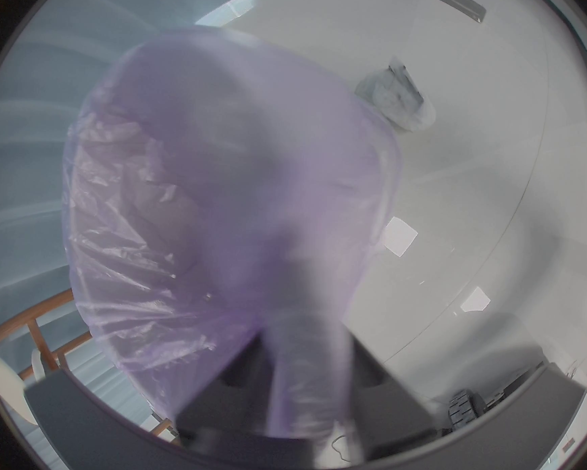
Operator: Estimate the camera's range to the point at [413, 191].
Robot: The point at [413, 191] sits about 21.9 centimeters away.
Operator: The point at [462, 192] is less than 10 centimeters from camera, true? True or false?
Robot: false
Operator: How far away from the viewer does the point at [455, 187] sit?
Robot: I'd estimate 19.4 centimeters.
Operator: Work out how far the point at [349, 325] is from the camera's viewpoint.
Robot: 28.5 centimeters.
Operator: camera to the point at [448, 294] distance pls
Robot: 22.1 centimeters or so.
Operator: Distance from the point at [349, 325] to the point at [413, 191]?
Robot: Just about 24.9 centimeters.
